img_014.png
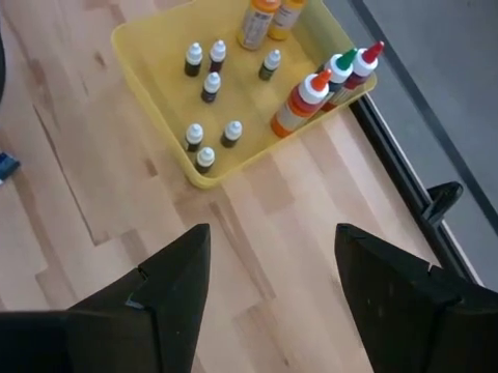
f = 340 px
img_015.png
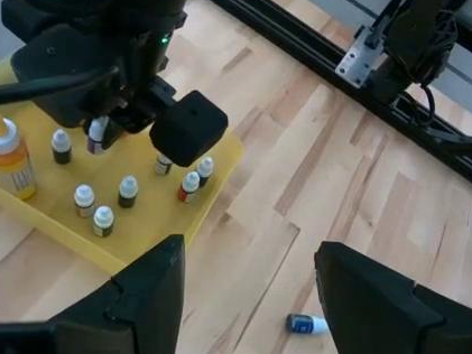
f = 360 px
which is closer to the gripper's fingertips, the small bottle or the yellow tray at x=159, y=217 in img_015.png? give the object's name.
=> the small bottle
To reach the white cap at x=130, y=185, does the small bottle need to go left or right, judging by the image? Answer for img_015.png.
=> right
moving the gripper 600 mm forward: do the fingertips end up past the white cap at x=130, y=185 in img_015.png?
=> yes
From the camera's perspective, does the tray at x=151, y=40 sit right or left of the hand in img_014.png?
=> left
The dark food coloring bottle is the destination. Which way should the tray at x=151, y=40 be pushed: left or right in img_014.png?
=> right
